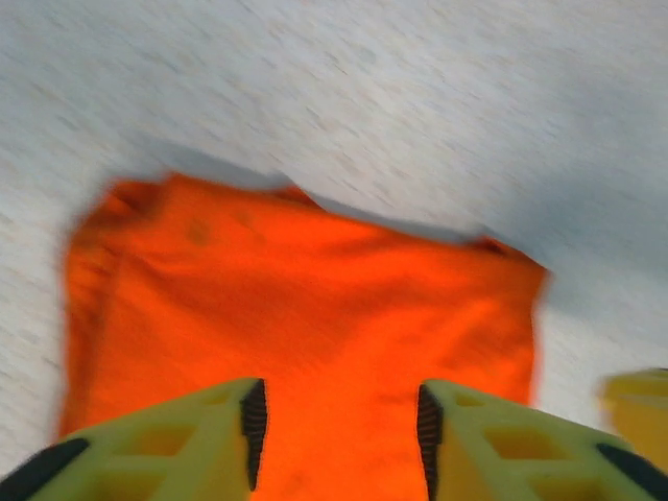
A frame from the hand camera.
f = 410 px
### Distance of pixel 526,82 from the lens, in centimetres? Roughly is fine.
31 centimetres

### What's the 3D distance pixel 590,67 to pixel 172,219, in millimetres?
359 millimetres

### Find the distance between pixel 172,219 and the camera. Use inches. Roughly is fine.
7 inches

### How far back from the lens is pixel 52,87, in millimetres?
180 millimetres

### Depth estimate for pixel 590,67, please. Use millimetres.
341 millimetres

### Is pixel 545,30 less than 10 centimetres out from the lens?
Nope

